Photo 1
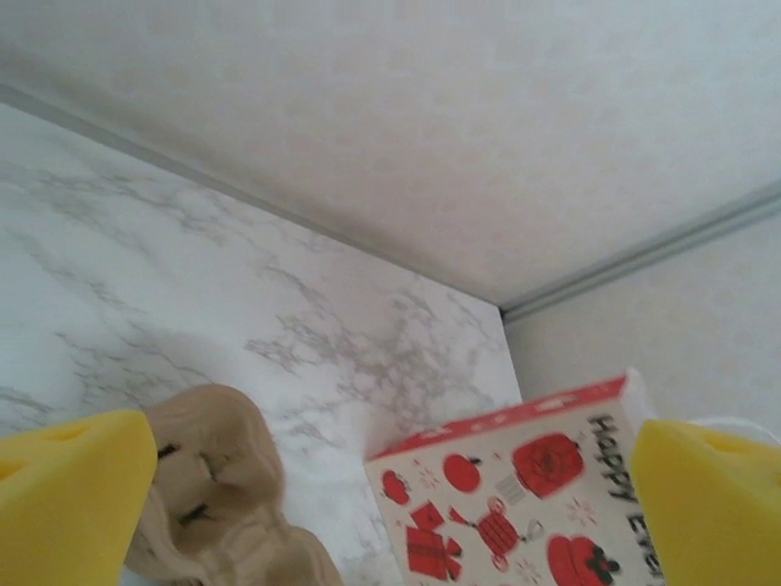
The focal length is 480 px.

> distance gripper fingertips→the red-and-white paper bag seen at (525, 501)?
~36.1 centimetres
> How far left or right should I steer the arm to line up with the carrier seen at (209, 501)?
left by 13.0 centimetres
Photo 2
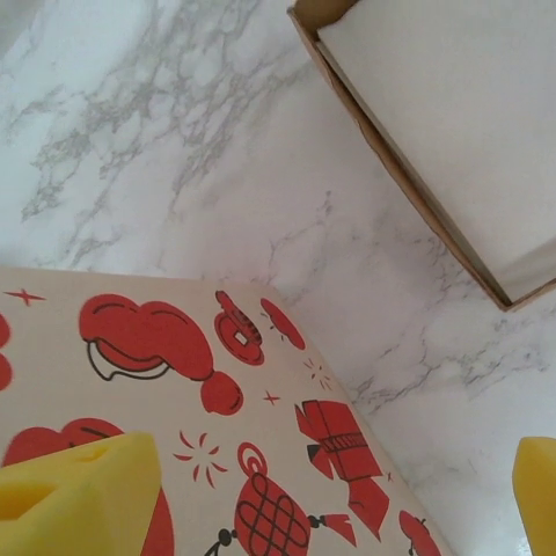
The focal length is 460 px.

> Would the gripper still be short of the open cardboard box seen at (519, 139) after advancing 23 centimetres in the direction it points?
no
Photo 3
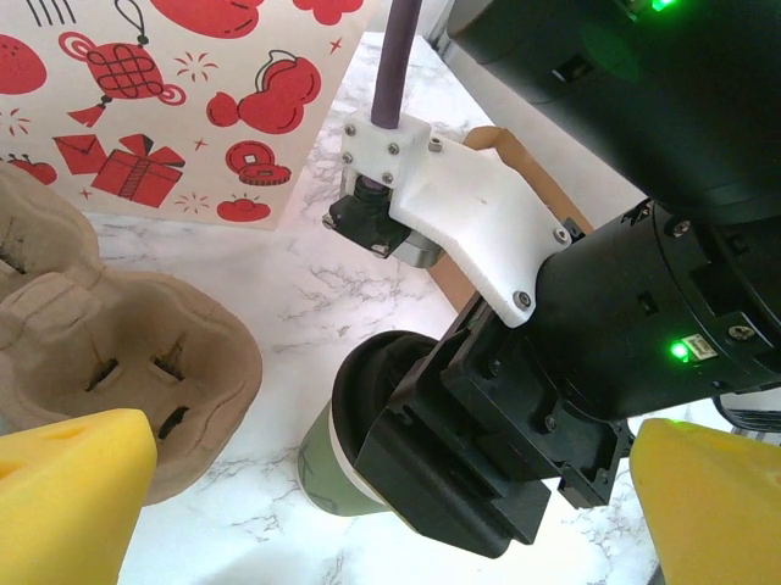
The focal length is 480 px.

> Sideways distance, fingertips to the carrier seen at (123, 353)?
left by 15.5 centimetres
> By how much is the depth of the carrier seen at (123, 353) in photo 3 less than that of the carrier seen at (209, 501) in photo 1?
6.4 centimetres
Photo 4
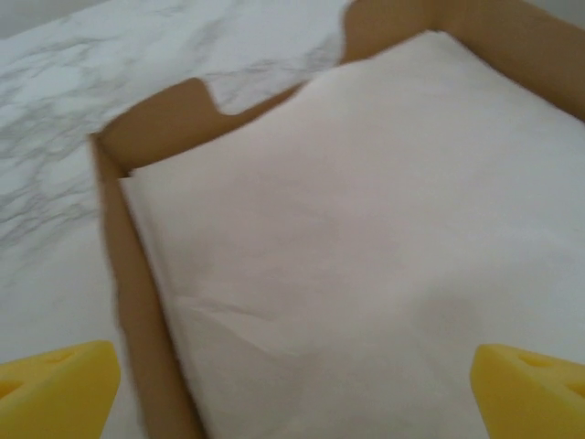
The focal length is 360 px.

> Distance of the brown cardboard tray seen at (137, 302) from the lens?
~13.3 centimetres
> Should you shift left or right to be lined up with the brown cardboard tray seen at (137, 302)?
left
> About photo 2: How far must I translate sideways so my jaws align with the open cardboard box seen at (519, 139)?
right by 9.0 centimetres
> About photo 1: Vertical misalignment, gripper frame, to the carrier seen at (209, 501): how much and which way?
down by 22.1 centimetres
